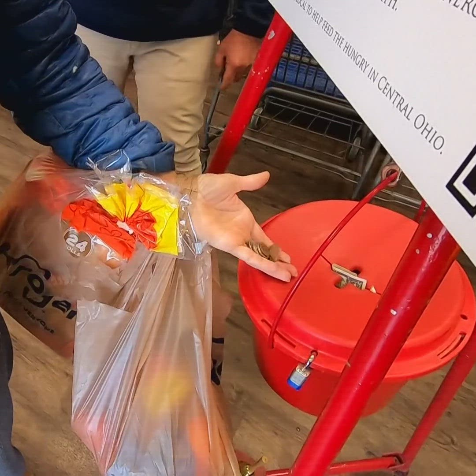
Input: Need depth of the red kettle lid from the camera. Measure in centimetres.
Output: 90
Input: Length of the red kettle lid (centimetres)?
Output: 28
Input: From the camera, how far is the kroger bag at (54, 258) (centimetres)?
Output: 90
